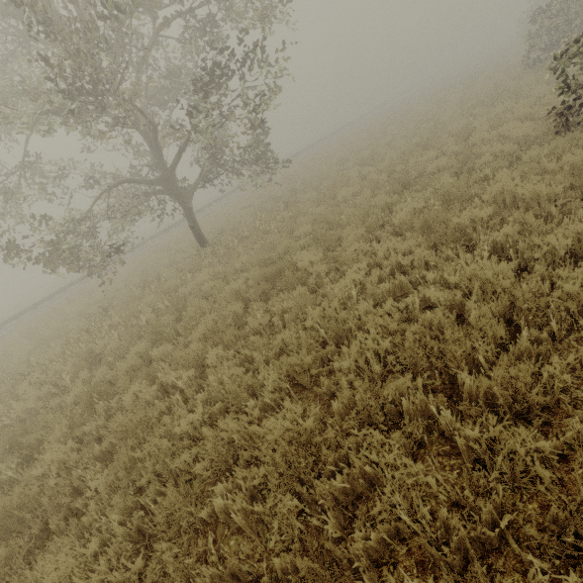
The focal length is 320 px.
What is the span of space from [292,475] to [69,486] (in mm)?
3505

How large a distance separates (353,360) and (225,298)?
4258 millimetres

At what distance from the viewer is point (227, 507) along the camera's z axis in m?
3.17

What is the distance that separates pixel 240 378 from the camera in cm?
461

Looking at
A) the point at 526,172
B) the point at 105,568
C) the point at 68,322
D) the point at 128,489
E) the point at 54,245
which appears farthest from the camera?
the point at 68,322

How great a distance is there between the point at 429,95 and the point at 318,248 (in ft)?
94.4

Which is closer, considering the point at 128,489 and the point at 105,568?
the point at 105,568

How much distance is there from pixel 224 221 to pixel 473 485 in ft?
59.8

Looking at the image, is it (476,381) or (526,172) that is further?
(526,172)

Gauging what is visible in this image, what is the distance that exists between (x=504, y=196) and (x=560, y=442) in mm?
4754

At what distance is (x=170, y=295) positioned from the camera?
9.47m

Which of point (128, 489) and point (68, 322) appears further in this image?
point (68, 322)

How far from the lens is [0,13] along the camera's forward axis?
9246mm

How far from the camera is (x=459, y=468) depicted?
2.78 metres

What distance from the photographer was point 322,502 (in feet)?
8.71

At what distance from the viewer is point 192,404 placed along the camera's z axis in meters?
4.86

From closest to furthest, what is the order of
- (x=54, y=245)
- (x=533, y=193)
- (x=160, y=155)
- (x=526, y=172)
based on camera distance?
(x=533, y=193)
(x=526, y=172)
(x=54, y=245)
(x=160, y=155)

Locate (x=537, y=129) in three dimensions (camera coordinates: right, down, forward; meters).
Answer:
(6.23, -4.11, 8.12)

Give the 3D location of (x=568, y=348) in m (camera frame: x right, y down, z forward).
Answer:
(2.84, 0.59, 3.28)

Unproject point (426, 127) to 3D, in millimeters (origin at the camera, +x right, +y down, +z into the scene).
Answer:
(6648, -8142, 15817)

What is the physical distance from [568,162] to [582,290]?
356 cm

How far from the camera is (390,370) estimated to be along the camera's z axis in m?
4.07

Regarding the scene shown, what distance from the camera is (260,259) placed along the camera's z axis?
9.53 metres
